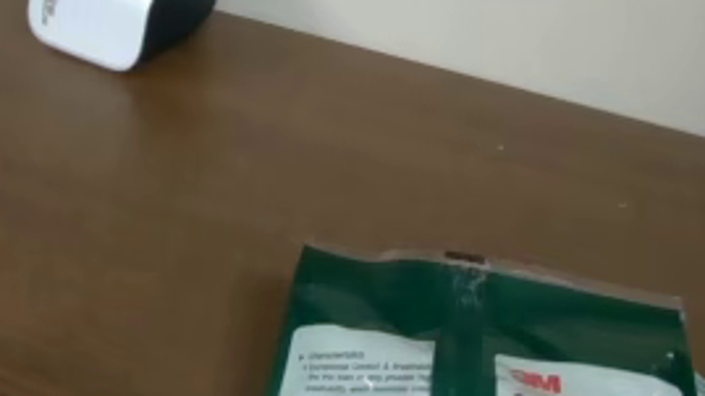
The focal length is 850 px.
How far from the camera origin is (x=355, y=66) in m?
0.604

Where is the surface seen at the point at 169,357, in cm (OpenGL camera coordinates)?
(-7.3, -6.3, -34.1)

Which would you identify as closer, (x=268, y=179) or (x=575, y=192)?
(x=268, y=179)

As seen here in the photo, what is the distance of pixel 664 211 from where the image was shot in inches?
20.12

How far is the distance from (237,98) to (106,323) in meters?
0.219

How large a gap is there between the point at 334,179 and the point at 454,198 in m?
0.068

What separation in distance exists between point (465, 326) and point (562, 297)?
0.039 metres

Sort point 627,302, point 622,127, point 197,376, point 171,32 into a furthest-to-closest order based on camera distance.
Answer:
point 622,127
point 171,32
point 197,376
point 627,302

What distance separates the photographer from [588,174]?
1.754ft

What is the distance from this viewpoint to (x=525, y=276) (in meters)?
0.318

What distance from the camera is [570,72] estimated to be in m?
0.616

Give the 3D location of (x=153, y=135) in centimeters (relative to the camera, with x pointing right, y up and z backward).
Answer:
(-11.4, 3.6, -47.9)

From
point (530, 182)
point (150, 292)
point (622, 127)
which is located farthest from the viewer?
point (622, 127)

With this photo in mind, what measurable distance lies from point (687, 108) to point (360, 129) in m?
0.248

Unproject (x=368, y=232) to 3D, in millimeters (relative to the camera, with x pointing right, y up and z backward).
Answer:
(7, -17, -439)

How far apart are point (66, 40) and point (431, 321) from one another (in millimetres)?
352

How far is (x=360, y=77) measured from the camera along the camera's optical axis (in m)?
0.588

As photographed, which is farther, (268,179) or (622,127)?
(622,127)

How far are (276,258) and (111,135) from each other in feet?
0.441

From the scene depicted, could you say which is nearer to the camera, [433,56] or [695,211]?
[695,211]

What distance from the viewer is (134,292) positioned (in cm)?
36.9

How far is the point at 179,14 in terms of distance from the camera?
0.559m

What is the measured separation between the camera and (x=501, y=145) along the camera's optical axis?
0.543 m
